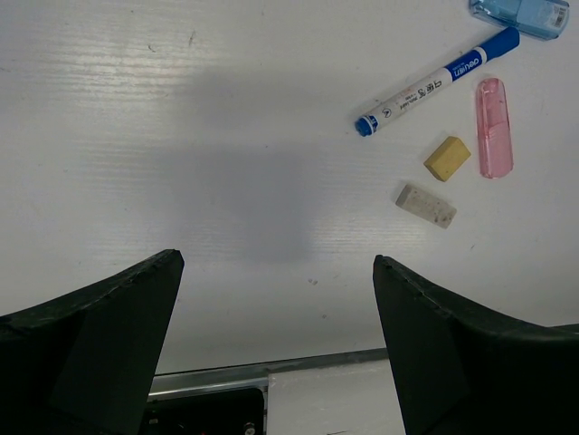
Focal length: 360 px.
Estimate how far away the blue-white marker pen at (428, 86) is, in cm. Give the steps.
Physical span ≈ 14.6 cm
Opposite edges: (357, 130), (519, 32)
Apparent span = √((519 - 357)² + (130 - 32)²) = 189 px
Depth = focal length · physical span / apparent span = 360 · 14.6 / 189 = 27.8 cm
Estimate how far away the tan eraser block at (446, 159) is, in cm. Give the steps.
Physical span ≈ 3.6 cm
Opposite edges: (432, 174), (463, 143)
Apparent span = √((463 - 432)² + (174 - 143)²) = 44 px
Depth = focal length · physical span / apparent span = 360 · 3.6 / 44 = 29.5 cm
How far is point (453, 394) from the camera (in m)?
0.076
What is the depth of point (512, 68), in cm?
29.2
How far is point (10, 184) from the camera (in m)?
0.235
